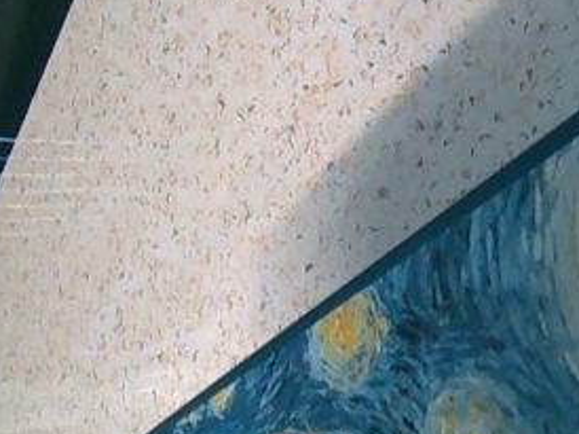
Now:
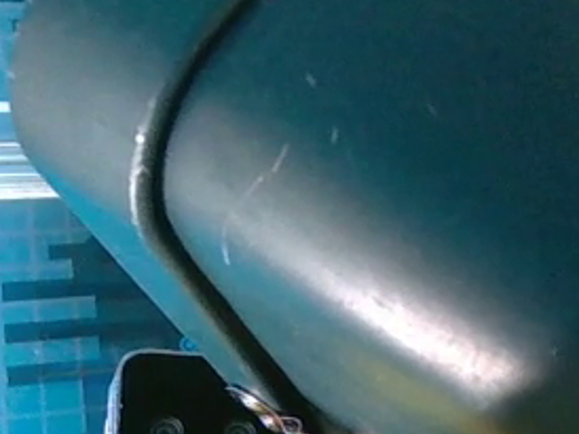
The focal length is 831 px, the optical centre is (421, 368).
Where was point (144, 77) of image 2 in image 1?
out of view
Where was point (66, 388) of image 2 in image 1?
out of view
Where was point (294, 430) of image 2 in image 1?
out of view
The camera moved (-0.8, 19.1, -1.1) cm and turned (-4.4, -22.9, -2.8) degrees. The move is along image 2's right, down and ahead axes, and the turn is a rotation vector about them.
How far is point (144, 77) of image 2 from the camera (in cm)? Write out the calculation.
Match in image 1: out of view, so can't triangulate
Depth by eye ≈ 6.2 cm
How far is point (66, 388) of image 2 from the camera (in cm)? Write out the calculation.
Match in image 1: out of view, so can't triangulate
Depth by eye ≈ 79.8 cm
